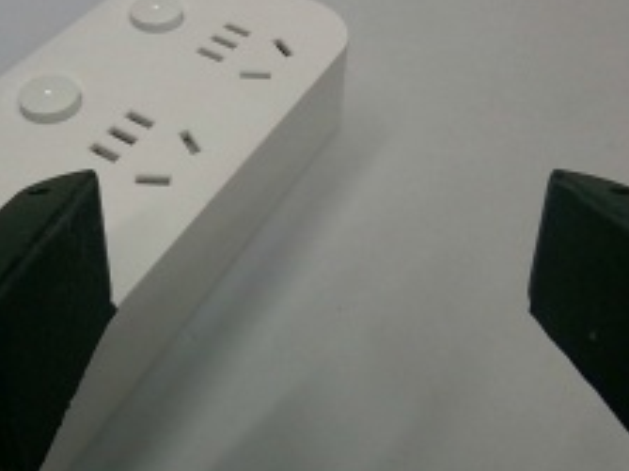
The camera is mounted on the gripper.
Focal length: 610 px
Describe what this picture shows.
Two dark gripper fingers are held apart over a plain pale grey surface, with a white power strip on the left side.

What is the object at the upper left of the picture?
It is a white power strip with outlets and round buttons.

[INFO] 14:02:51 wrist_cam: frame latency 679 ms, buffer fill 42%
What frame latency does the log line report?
679 ms

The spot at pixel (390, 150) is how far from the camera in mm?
185 millimeters

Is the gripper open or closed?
The gripper is open, with a wide gap between its two dark fingers.

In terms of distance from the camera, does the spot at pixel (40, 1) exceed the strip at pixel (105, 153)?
Yes

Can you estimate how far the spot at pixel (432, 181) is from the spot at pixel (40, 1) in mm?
158 millimeters

